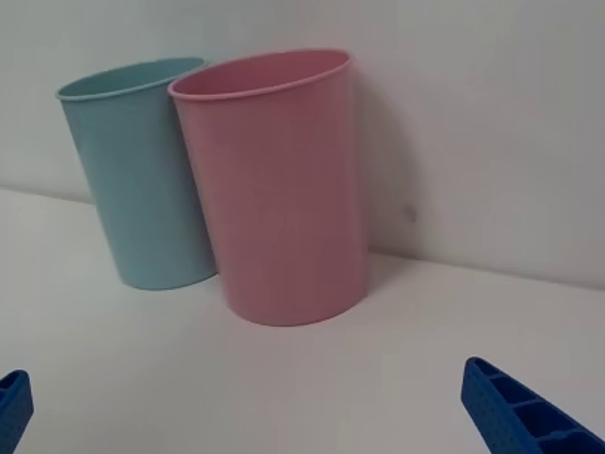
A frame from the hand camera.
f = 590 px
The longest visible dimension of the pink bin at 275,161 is 26.5 centimeters.
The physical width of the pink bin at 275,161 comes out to 13.9 centimeters.
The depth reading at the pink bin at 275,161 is 46.6 centimeters.
